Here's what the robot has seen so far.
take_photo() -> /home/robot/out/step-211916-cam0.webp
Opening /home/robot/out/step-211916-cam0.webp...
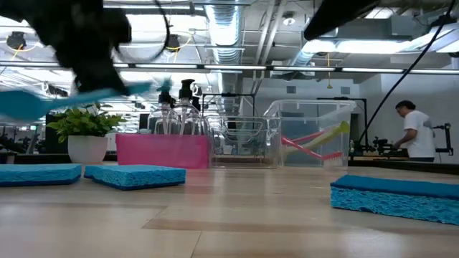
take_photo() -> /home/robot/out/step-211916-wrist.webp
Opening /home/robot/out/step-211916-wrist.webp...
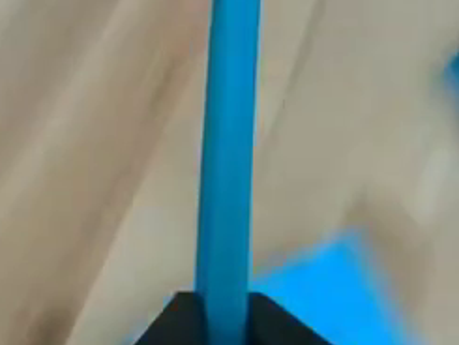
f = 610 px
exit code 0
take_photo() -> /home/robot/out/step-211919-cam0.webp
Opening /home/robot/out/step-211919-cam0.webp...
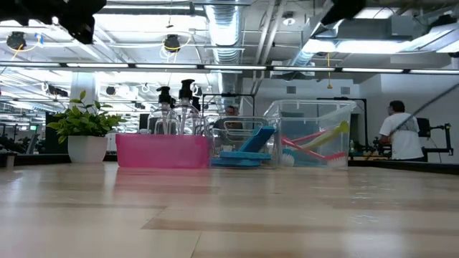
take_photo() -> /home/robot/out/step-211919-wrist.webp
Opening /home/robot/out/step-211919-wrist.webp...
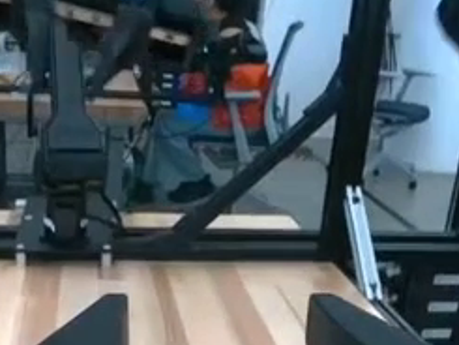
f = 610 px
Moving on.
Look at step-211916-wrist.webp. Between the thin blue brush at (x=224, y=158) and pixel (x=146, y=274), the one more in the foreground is the thin blue brush at (x=224, y=158).
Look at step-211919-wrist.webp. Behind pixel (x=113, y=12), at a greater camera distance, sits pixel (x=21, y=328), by 105mm.
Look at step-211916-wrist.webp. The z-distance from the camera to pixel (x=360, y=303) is 235mm.
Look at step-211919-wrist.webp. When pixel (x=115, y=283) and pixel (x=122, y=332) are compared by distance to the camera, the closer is pixel (x=122, y=332).
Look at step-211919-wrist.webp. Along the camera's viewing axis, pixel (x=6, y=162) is 2674mm out.
